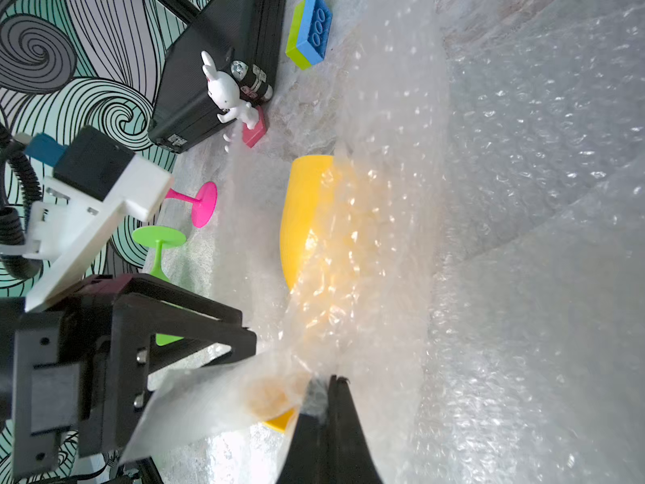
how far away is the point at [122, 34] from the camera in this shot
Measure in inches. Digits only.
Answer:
21.4
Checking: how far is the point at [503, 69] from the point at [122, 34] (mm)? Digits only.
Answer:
695
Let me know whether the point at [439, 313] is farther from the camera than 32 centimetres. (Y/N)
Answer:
N.
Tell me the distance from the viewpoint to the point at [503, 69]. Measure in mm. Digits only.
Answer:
200
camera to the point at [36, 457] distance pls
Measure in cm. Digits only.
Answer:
11.4
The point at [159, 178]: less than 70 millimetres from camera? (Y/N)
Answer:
N.
